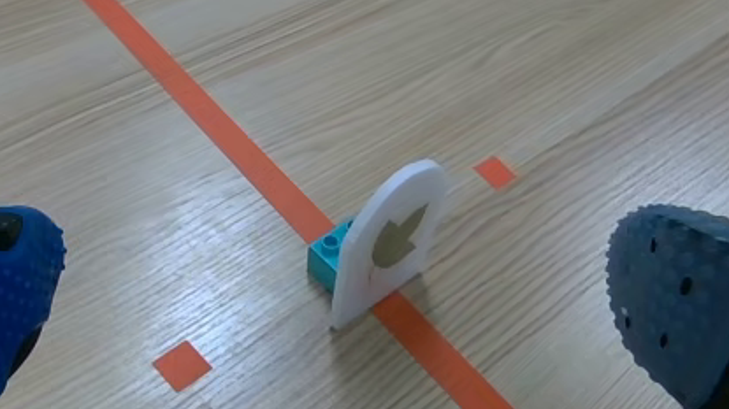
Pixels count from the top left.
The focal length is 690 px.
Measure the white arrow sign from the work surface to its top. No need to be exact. 83 mm.
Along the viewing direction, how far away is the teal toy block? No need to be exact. 336 mm.
